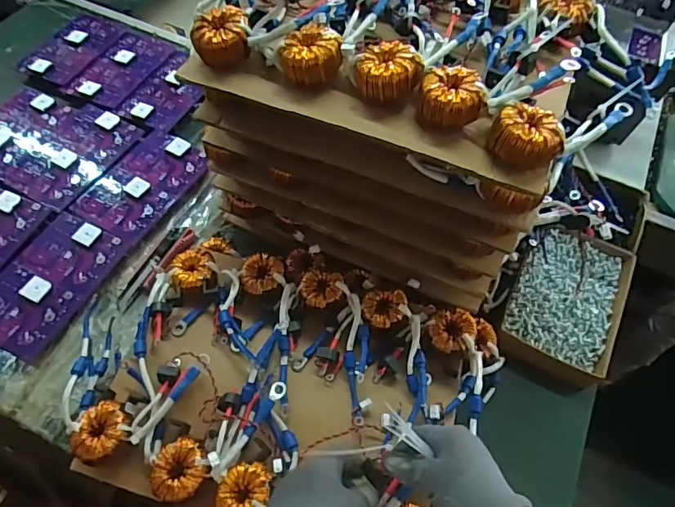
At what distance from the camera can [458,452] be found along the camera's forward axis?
0.409 metres

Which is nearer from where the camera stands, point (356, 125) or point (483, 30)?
point (356, 125)

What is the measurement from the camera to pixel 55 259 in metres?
0.682

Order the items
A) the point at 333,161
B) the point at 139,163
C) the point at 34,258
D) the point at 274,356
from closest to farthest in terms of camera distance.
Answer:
the point at 333,161 → the point at 274,356 → the point at 34,258 → the point at 139,163

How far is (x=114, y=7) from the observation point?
1.069m

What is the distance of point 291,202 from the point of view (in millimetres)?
631

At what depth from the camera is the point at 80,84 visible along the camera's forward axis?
880mm

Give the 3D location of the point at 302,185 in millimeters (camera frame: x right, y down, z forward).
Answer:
(-43, -85, 601)

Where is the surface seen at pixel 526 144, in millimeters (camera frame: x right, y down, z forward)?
(169, -97, 430)

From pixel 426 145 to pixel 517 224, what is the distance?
0.126 m

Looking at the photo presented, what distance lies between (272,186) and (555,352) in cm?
42.6

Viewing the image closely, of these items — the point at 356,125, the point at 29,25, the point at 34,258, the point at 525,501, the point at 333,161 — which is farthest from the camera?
the point at 29,25

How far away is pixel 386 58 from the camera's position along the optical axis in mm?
474

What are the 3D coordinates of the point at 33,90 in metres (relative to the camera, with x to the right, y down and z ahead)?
(-0.555, -0.298, 0.880)

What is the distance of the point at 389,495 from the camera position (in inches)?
19.16

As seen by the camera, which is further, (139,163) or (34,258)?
(139,163)

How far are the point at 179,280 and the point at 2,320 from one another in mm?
252

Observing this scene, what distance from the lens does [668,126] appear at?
2.938ft

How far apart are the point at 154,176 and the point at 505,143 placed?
1.813 ft

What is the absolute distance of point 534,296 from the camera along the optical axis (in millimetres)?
663

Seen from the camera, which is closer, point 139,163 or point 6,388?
point 6,388

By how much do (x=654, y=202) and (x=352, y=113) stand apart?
614mm

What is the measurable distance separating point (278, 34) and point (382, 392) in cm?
41.5
